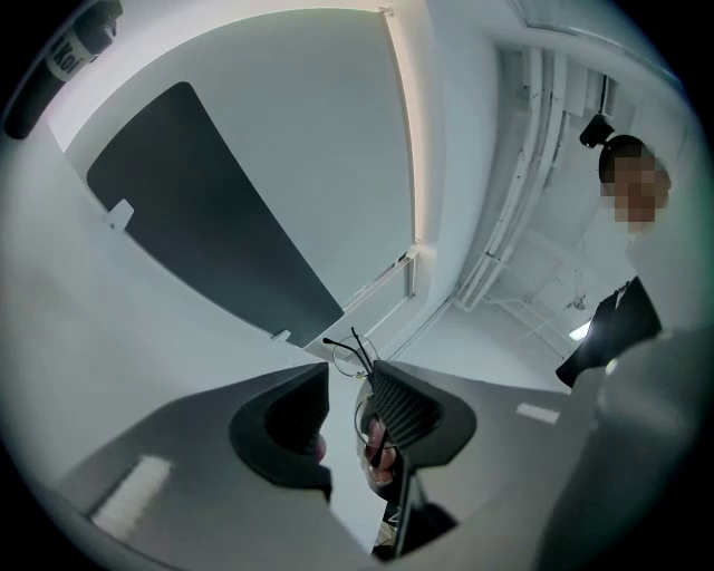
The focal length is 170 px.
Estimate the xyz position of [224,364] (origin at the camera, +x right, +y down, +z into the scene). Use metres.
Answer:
(-0.264, 0.160, 0.271)

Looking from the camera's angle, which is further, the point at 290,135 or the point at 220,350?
the point at 290,135

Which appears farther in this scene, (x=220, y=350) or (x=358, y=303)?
(x=358, y=303)

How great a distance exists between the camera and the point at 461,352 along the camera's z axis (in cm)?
226.2

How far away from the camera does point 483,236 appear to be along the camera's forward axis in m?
1.63

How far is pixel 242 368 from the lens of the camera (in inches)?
12.30

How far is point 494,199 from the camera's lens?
1253 mm

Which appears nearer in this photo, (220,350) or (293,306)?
(220,350)

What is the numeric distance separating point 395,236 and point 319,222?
52.4cm

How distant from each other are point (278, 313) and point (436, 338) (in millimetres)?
2628

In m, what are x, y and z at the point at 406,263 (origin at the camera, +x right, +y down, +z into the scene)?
(0.398, -0.166, 1.277)

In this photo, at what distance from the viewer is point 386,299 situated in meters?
1.47

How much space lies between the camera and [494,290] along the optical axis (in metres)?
2.24

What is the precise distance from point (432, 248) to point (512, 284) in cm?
184.2

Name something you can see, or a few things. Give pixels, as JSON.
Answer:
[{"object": "person", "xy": [625, 323]}, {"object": "glasses", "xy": [355, 350]}]

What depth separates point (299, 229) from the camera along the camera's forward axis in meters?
0.57

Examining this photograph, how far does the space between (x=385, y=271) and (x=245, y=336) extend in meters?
0.94

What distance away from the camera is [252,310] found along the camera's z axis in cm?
43.2
